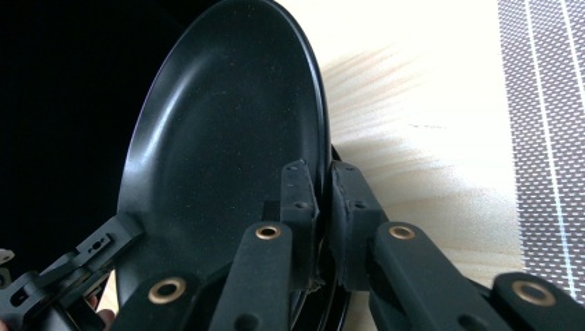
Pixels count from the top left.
[request] So how far away from us is pixel (x=269, y=275) in this picture?
(A) 5.7 centimetres
(B) 9.1 centimetres
[reply] (A)
[request] Check if pixel (x=389, y=200) is closer to camera than pixel (x=180, y=86).
(A) Yes
(B) No
[reply] (A)
[request] Seen from the camera, which is farther off, pixel (x=417, y=257) or pixel (x=467, y=66)?
(A) pixel (x=467, y=66)
(B) pixel (x=417, y=257)
[reply] (A)
